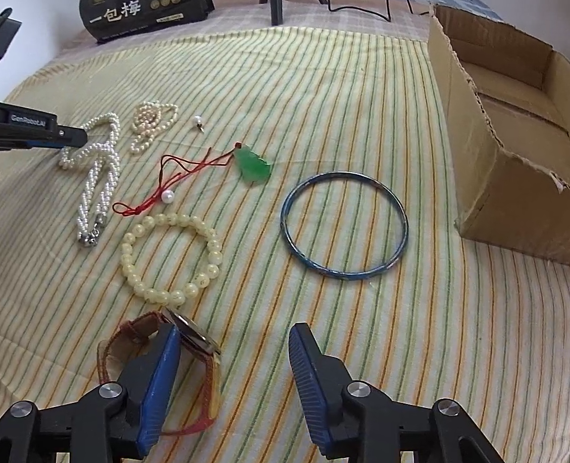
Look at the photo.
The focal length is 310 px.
farther from camera: the surface at (x=474, y=88) or the surface at (x=464, y=404)?
A) the surface at (x=474, y=88)
B) the surface at (x=464, y=404)
A
Less than 87 mm from the camera: is that where the surface at (x=443, y=98) is?
A) Yes
B) No
B
How far from the surface at (x=474, y=88) is the surface at (x=443, y=98)?
A) 93 mm
B) 227 mm
C) 145 mm
D) 60 mm
A
The surface at (x=363, y=219) or the surface at (x=173, y=426), farther from camera?
A) the surface at (x=173, y=426)
B) the surface at (x=363, y=219)
B
Give the depth of the surface at (x=501, y=248) relative to the camera.
A) 147 mm
B) 312 mm
A
